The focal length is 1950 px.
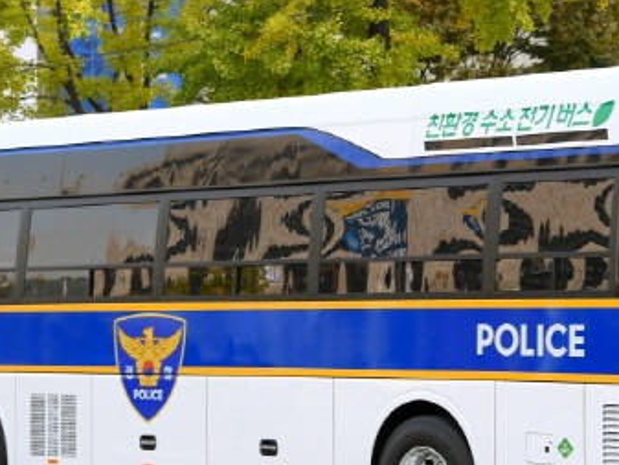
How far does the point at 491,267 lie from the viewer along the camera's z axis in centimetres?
1380

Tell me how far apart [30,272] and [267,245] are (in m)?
2.97

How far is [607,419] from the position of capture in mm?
13021

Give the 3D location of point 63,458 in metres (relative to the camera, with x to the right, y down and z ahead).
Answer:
(-2.15, 1.98, 17.14)

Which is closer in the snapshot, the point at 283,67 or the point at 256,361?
the point at 256,361

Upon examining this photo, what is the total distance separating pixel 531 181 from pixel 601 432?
1.87m

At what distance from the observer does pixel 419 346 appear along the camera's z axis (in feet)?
46.8

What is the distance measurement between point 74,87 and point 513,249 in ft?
55.3

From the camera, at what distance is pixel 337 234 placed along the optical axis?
586 inches

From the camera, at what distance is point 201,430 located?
15916mm

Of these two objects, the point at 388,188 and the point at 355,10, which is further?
the point at 355,10

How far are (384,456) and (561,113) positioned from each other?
289 centimetres

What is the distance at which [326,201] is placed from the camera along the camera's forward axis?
49.2ft

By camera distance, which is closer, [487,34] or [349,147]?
[349,147]

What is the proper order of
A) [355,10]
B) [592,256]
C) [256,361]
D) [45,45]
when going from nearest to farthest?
1. [592,256]
2. [256,361]
3. [355,10]
4. [45,45]

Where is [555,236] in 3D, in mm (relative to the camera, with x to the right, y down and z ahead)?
(1709, 26, 13452)

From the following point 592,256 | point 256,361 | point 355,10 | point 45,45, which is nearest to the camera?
point 592,256

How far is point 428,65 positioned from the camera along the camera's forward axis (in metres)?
39.6

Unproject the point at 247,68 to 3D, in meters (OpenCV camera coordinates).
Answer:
(-0.82, -2.16, 25.74)

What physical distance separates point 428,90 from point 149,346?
351cm

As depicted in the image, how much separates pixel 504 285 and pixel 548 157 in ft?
3.16

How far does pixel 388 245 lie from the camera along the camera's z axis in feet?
47.7

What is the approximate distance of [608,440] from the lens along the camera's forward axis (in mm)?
12982
